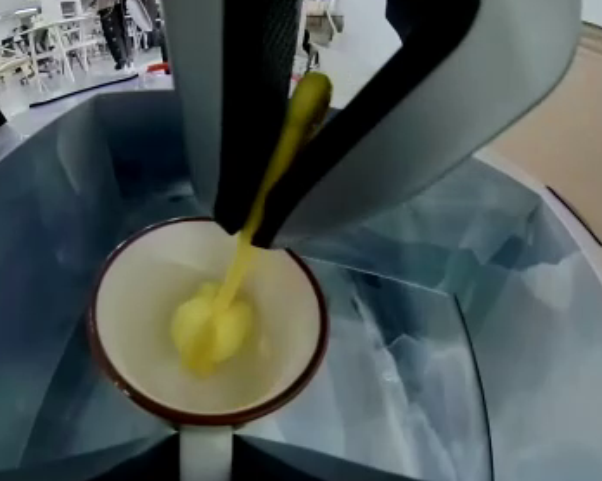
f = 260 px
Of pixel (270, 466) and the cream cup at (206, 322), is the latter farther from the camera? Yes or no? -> yes
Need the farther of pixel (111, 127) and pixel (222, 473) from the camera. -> pixel (111, 127)
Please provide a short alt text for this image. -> A gripper holds a yellow object by its slender stem over a cream cup with a dark reddish-brown rim.
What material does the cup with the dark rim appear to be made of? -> The cup appears to be made of enamel-coated metal or glazed ceramic.
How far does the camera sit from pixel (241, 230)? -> around 0.087m
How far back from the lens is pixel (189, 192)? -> around 0.194m
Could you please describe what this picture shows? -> The picture shows a white and black gripper holding a yellow object with a slender stem and a rounded end at a cream cup with a brown rim, above a bluish-grey surface, with white furniture and part of a person visible in the background.
